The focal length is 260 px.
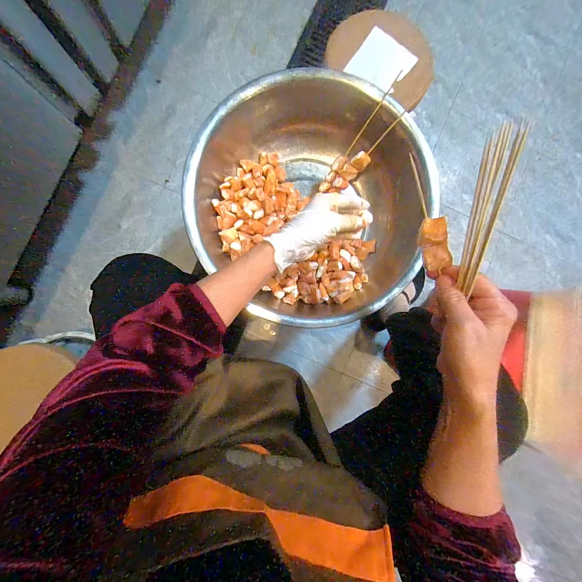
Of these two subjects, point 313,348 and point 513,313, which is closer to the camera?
point 513,313

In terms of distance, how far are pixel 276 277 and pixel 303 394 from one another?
215mm

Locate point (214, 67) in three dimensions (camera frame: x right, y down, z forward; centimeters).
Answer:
(-22.6, -65.7, 76.0)

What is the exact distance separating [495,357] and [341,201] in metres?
0.252

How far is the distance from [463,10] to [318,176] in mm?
936

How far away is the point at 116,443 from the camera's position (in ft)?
0.780

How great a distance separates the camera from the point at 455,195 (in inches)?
31.54

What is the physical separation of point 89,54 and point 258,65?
441mm

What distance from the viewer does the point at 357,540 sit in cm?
25.7

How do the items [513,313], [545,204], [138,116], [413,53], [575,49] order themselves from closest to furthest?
[513,313], [413,53], [138,116], [545,204], [575,49]

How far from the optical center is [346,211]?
365 mm

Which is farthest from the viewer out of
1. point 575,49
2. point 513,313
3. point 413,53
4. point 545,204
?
point 575,49

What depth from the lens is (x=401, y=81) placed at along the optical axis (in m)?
0.616

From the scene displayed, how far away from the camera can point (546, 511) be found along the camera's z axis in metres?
0.865

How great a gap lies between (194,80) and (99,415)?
0.902m

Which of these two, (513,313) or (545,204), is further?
(545,204)

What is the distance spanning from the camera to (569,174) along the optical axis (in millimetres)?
824

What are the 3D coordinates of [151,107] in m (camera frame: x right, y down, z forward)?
(-0.387, -0.511, 0.719)

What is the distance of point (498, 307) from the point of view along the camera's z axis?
0.247 metres

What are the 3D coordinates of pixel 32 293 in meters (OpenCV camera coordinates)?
(-0.615, 0.006, 0.615)

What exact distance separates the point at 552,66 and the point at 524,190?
0.476 meters

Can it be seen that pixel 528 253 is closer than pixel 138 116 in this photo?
No

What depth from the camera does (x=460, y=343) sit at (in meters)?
0.250
